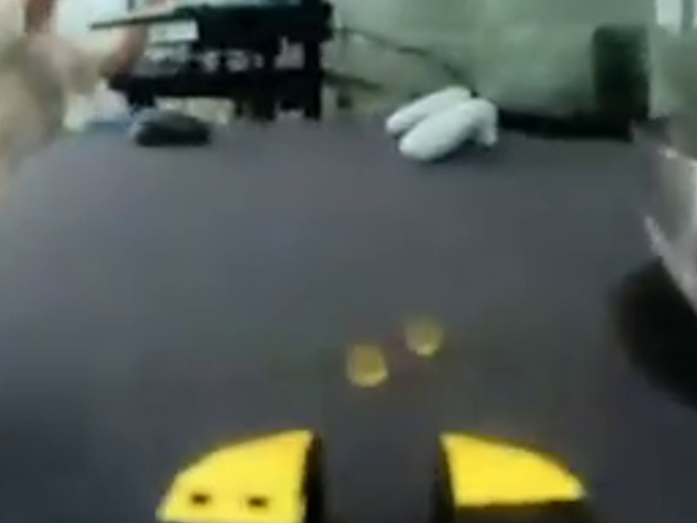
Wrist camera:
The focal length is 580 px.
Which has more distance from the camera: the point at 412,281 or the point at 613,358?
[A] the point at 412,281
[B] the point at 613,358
A
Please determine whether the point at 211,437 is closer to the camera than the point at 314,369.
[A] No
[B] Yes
B
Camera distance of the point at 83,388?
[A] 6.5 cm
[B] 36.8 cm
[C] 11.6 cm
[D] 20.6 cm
D
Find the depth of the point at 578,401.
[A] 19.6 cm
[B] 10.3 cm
A
